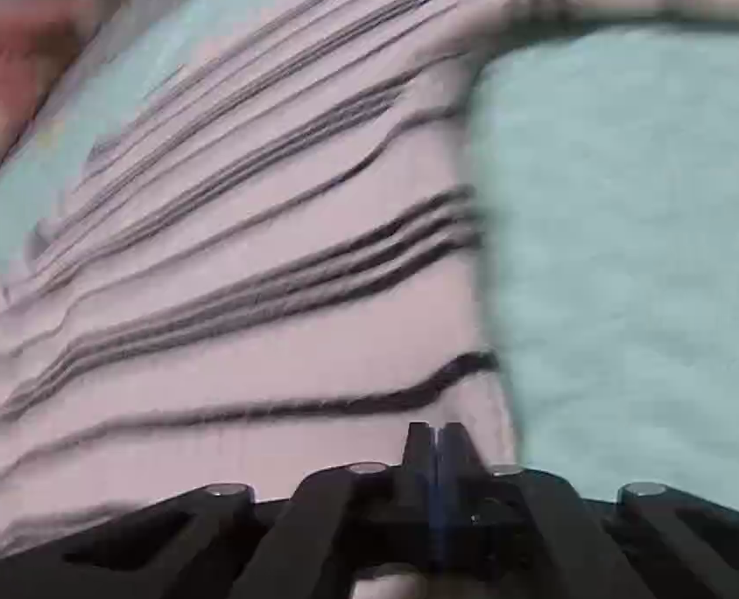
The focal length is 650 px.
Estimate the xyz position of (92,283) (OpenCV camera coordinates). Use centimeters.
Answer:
(-14.5, -0.7, 31.8)

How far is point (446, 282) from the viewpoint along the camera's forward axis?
0.16 meters

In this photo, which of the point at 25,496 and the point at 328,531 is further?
the point at 25,496

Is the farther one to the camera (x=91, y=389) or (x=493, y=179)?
(x=91, y=389)

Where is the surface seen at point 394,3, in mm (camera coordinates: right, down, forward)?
(9, -142, 293)

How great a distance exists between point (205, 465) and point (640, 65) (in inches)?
6.77

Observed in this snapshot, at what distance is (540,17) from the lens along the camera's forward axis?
0.704ft

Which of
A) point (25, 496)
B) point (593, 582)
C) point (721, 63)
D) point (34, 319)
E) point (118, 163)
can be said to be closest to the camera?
point (593, 582)

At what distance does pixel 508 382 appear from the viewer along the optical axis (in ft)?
0.47

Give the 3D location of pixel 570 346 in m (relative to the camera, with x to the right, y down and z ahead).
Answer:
(0.044, 0.011, 0.139)

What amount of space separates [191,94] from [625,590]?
1.400ft

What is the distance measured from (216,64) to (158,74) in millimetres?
228

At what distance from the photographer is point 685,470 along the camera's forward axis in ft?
0.35

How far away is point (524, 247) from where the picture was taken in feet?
0.54

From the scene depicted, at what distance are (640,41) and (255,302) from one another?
0.485 feet

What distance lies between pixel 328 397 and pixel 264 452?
0.072 ft

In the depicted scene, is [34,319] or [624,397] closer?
[624,397]

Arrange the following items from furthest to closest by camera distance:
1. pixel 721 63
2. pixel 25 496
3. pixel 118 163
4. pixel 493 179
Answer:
pixel 118 163
pixel 25 496
pixel 493 179
pixel 721 63

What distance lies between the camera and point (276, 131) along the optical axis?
279 millimetres

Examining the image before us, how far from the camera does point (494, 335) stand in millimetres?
154

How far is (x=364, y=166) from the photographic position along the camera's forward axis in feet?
0.69

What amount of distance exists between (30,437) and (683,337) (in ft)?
0.87

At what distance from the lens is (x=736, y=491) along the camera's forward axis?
9.8cm
